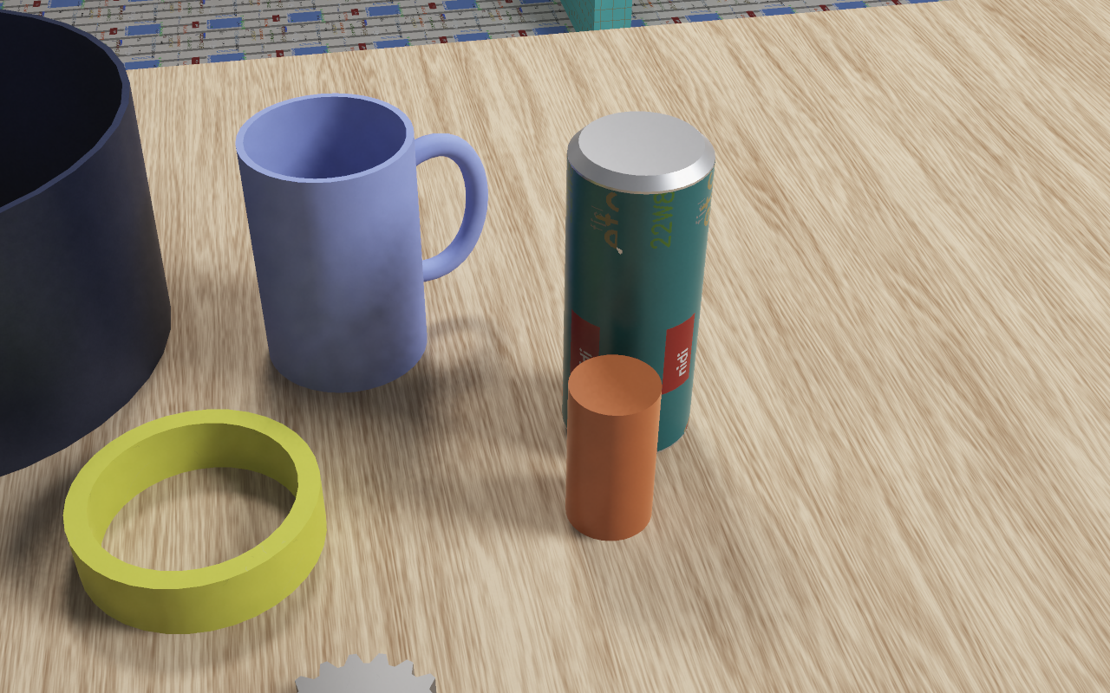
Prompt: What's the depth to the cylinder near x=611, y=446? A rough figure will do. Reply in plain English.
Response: The depth of the cylinder near x=611, y=446 is 472 millimetres.

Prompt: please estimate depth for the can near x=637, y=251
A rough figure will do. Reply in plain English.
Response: Measured from the camera, the can near x=637, y=251 is 469 millimetres away.

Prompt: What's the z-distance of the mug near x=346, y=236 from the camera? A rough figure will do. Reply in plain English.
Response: The camera is separated from the mug near x=346, y=236 by 519 millimetres.

